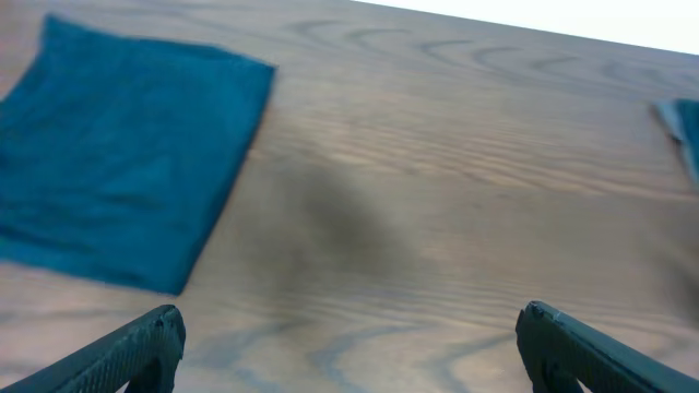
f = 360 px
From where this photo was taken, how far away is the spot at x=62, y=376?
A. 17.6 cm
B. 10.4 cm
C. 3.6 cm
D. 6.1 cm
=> D.
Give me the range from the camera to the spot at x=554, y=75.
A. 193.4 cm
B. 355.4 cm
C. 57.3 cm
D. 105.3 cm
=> C.
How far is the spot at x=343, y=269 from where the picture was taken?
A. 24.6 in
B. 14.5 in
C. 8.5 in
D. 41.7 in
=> B.
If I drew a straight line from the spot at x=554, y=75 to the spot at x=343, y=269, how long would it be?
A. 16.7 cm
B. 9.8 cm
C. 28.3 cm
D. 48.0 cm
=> D.
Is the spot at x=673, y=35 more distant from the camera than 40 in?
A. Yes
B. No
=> B.
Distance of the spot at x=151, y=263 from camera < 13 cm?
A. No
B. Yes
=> A.
